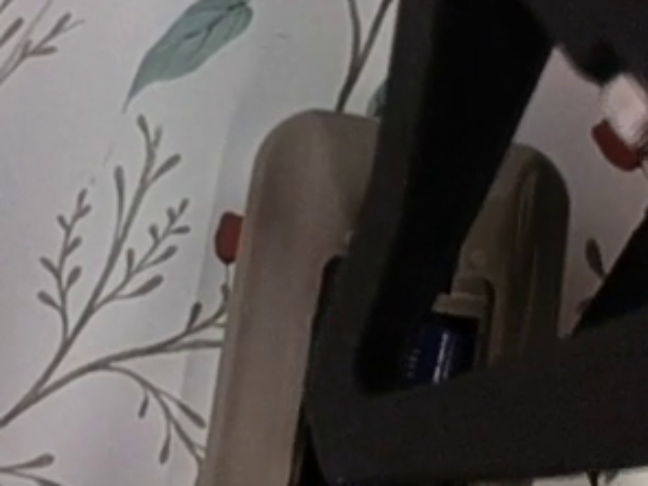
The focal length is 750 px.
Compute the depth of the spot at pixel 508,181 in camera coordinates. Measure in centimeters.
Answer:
Approximately 10.4 cm.
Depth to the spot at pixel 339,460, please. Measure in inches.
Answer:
3.4 in, roughly.
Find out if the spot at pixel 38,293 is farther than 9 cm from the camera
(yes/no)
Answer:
Yes
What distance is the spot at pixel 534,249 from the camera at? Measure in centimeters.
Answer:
About 10.3 cm.
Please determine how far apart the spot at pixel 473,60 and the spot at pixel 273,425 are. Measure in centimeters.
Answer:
Estimated: 5.7 cm.
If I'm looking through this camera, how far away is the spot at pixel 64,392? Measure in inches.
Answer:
That's 4.7 in.
